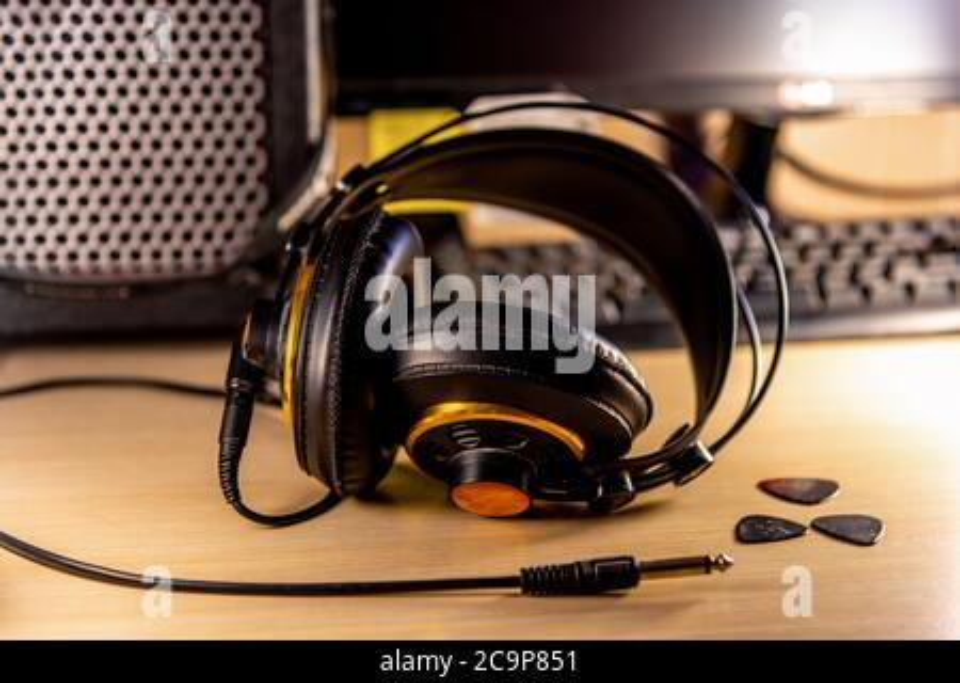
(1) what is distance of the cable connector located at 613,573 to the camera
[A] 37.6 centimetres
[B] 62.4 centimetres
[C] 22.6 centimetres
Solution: [B]
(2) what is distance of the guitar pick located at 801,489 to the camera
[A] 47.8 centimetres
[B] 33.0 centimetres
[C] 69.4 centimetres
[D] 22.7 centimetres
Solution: [C]
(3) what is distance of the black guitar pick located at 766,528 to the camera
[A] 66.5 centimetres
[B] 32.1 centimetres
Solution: [A]
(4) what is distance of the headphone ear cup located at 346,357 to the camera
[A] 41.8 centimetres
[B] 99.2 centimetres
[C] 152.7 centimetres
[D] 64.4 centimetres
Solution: [D]
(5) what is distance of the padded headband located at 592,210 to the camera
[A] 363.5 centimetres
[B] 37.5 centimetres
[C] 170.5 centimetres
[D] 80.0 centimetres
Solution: [D]
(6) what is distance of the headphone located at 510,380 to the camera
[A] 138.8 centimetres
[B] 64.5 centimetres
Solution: [B]
